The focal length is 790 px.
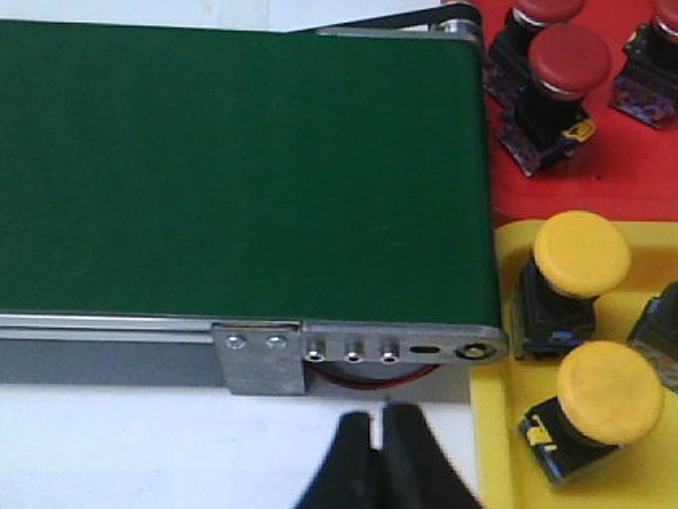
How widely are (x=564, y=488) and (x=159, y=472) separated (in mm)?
172

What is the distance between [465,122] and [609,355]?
0.12m

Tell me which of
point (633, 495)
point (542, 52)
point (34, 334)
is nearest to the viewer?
point (34, 334)

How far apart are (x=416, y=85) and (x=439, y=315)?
11.6cm

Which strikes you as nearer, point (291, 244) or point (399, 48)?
point (291, 244)

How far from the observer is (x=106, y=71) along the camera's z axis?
359 mm

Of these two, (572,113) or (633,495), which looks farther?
(572,113)

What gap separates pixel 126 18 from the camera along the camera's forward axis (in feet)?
1.56

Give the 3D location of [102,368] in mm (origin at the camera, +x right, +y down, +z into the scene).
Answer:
(-107, 52, 364)

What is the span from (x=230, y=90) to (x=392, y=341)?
13.8cm

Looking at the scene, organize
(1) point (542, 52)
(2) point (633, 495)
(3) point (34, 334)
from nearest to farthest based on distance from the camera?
(3) point (34, 334)
(2) point (633, 495)
(1) point (542, 52)

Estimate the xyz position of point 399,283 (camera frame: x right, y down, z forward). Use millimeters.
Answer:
(24, 11, 307)

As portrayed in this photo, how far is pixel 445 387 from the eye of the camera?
14.20 inches

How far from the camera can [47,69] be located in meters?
0.36

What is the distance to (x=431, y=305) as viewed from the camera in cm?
30.2

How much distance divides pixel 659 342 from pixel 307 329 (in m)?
0.15

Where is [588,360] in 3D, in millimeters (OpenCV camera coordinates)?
(91, 38, 284)

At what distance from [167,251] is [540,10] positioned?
20.9 centimetres

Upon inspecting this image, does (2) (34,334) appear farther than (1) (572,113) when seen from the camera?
No

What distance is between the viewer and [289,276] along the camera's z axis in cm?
30.8

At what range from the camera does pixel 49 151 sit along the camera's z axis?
1.101ft

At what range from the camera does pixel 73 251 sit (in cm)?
31.2

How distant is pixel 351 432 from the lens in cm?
10.3
